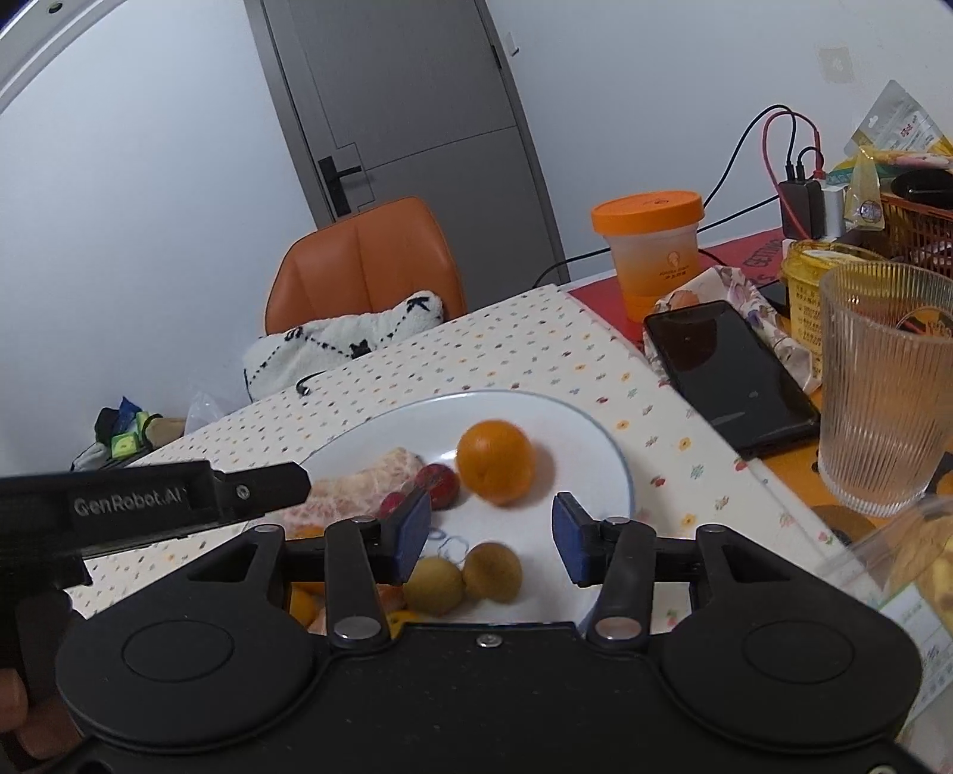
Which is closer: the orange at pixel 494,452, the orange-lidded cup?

orange

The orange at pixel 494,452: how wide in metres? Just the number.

0.041

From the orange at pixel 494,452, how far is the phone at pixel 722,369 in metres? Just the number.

0.159

